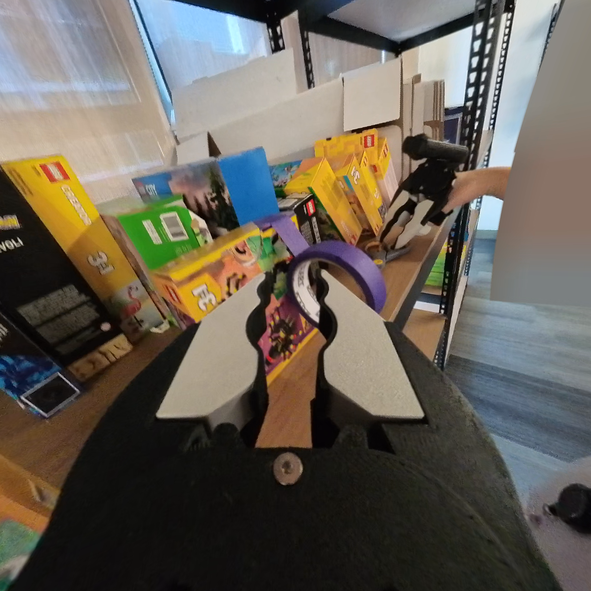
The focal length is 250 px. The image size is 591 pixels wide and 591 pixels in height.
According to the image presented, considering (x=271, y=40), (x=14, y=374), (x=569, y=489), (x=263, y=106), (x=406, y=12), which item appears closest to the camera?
(x=569, y=489)

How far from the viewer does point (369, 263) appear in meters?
0.207

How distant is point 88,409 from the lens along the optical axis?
0.979 ft

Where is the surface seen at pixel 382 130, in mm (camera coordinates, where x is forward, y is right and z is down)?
(514, 180, -341)

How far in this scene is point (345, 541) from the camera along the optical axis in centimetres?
4.1

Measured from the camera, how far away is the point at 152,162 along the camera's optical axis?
24.77 inches

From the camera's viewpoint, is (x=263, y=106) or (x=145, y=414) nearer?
(x=145, y=414)

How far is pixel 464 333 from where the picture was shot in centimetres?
175.6

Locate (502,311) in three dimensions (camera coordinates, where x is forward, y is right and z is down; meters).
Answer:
(1.859, 1.549, 0.119)

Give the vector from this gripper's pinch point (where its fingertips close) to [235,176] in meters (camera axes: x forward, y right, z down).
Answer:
(0.140, -0.071, -0.126)

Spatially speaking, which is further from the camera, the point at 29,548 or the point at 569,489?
the point at 569,489

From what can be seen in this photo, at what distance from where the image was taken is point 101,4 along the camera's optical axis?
501 mm

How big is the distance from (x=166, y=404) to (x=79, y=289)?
35.1cm

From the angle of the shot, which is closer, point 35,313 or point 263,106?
point 35,313

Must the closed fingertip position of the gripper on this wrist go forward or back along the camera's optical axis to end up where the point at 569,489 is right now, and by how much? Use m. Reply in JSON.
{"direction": "forward", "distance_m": 0.021}

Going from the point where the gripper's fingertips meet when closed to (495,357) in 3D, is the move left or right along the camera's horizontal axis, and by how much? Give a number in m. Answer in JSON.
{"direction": "right", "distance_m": 1.251}

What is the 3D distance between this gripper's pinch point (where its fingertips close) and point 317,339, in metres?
0.184

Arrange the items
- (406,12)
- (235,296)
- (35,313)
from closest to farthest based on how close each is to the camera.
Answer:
(235,296) → (35,313) → (406,12)

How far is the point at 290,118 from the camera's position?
1.698ft

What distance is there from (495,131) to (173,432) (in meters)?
3.212

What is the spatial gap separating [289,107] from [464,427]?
0.609 metres

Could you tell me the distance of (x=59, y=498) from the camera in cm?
5.0

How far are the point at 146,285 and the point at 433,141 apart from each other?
489mm

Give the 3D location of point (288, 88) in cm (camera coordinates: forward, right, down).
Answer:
(50.0, -1.3, -41.8)

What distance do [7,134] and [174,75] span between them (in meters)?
0.424

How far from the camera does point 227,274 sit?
0.203 meters

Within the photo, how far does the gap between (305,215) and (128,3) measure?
63.4 centimetres
